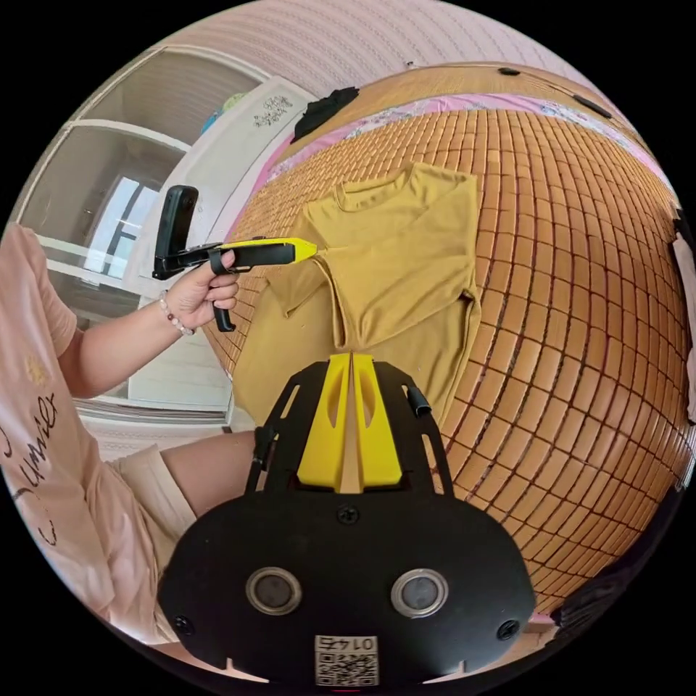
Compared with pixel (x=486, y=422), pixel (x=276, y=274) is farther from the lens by 29.3 cm.
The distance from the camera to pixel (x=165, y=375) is 118.5 cm.
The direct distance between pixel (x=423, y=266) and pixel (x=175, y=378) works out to 177.1 cm.
